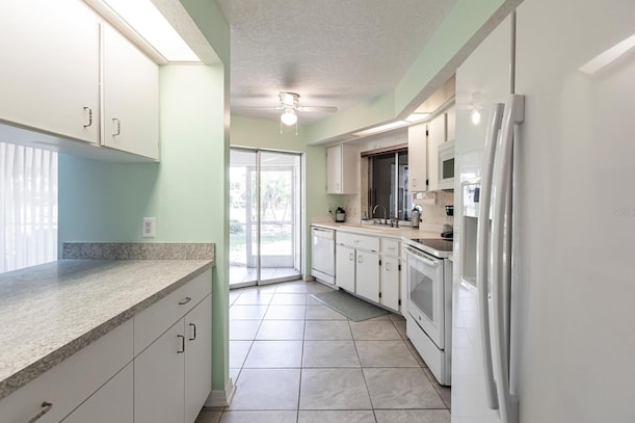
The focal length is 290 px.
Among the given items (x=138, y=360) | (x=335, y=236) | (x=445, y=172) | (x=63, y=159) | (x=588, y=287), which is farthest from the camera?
(x=335, y=236)

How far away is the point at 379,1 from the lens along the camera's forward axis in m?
1.77

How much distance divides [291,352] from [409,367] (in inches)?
38.3

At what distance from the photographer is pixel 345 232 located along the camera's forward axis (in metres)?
3.97

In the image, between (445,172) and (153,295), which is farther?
(445,172)

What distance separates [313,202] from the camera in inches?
189

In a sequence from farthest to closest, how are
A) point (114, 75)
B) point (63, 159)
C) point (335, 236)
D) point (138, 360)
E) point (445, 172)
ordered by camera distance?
point (335, 236), point (445, 172), point (63, 159), point (114, 75), point (138, 360)

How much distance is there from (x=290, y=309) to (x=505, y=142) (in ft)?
10.6

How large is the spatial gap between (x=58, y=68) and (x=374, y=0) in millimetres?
1640

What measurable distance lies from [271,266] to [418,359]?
10.3 feet

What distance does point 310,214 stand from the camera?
4805 mm

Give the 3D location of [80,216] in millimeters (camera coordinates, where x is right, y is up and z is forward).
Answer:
(-1443, -32, 1791)

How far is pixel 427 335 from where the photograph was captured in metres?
2.27

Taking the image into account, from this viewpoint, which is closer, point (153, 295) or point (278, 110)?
point (153, 295)

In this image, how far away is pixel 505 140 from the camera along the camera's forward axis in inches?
28.6

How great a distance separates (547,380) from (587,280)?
263 millimetres

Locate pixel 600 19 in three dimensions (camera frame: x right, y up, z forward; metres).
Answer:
(0.51, 0.35, 0.53)

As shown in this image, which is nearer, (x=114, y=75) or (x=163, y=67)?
(x=114, y=75)

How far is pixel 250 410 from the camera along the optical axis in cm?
182

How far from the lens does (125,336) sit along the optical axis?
971 mm

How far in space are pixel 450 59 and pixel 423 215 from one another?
80.9 inches

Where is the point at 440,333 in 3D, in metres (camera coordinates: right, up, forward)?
(0.86, -0.86, 2.06)

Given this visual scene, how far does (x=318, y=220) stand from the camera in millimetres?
4847
